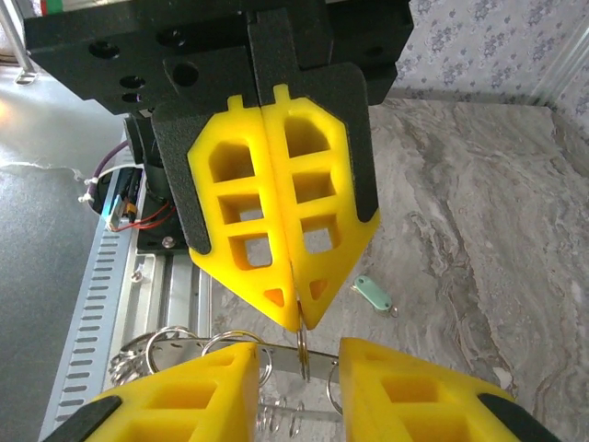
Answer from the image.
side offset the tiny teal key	right by 8 cm
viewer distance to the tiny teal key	41 cm
